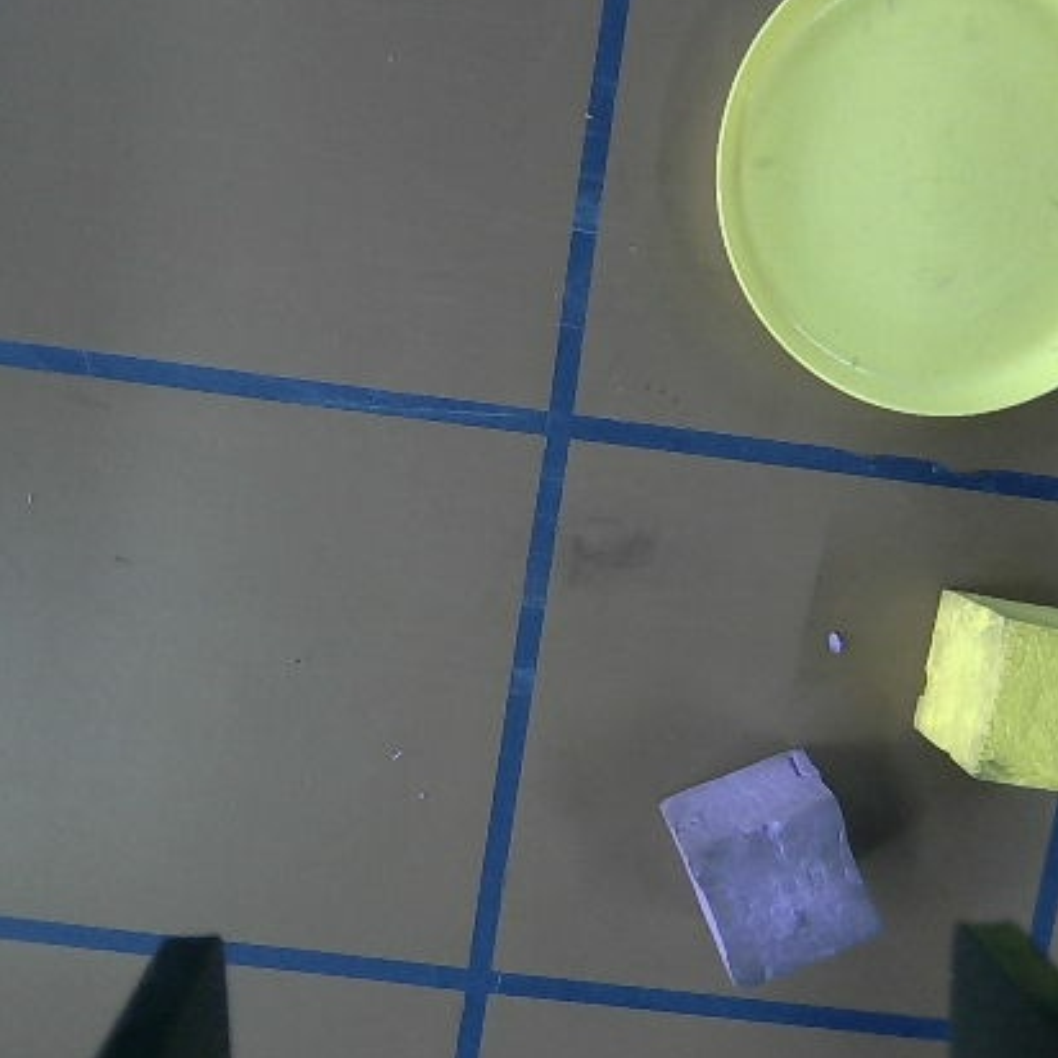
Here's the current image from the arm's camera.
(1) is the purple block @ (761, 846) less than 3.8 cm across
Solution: no
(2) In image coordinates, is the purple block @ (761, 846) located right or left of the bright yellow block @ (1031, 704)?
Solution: left
